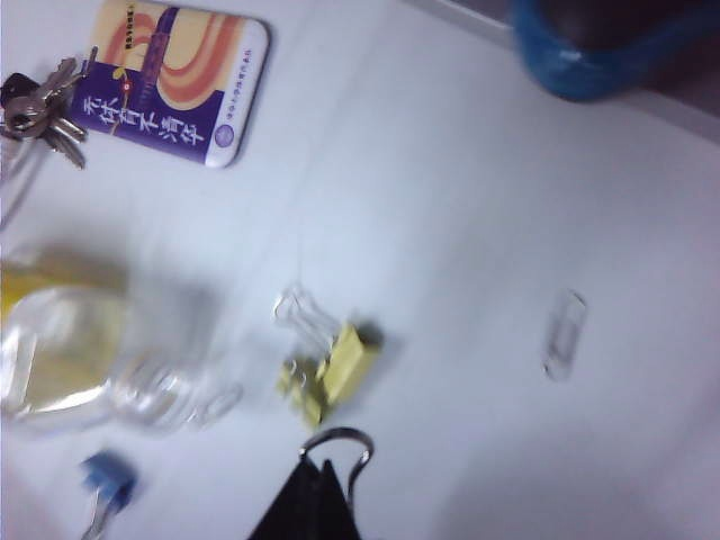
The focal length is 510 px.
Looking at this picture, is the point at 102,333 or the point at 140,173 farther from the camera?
the point at 140,173

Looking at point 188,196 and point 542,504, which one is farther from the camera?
point 188,196

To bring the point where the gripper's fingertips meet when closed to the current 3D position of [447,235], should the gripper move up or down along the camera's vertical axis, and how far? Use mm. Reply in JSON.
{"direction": "up", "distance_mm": 50}

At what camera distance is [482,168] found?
19.2 centimetres

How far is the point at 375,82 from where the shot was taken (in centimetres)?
21.3

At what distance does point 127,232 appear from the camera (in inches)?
10.15

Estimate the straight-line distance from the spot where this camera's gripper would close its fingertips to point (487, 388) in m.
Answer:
0.102

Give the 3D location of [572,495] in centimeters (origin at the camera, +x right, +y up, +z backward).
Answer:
(6.8, -7.5, -17.0)

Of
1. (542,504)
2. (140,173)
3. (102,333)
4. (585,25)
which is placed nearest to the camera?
(585,25)

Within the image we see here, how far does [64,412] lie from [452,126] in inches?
7.68

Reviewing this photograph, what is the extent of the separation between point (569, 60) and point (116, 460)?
0.255 meters

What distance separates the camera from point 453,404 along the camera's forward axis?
0.615 feet

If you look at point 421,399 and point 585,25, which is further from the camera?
point 421,399

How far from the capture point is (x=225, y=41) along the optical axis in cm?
24.0

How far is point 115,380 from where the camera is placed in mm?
199

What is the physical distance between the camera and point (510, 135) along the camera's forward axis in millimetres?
189

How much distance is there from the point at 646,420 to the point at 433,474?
74 millimetres

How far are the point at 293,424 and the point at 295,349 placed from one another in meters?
0.031

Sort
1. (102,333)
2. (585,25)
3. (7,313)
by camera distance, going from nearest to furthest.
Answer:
(585,25), (7,313), (102,333)

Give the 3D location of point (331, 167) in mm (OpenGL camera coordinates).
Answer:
(-15, 43, -216)

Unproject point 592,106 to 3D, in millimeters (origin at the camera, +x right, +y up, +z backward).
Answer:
(79, 56, -179)

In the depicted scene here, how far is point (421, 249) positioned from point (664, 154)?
0.087m

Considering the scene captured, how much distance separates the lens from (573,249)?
177mm

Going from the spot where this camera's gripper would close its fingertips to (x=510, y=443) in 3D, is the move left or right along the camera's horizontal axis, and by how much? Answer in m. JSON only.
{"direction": "right", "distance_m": 0.059}

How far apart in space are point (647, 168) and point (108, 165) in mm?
247

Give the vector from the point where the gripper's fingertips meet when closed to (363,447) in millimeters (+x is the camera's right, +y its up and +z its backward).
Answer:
(8, -33, -104)

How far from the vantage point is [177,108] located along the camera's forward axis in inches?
9.77
